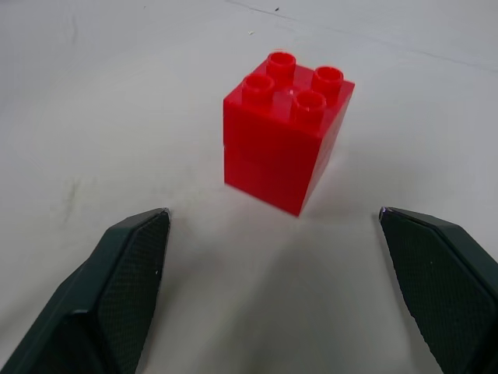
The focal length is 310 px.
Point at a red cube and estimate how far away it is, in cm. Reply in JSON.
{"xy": [284, 113], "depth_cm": 8.6}
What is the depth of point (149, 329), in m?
0.080
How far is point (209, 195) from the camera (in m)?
0.110
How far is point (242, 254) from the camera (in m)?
0.096
